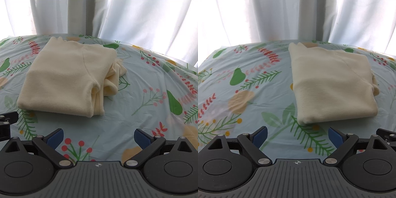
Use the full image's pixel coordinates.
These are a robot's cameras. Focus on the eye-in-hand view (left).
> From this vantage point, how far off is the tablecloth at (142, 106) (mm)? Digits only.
258
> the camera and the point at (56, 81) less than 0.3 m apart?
yes
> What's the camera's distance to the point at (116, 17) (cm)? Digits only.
37.6
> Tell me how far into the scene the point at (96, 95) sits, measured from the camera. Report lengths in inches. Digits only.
8.8
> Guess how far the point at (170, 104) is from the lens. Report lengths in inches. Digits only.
10.6
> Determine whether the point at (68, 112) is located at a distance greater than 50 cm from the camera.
no
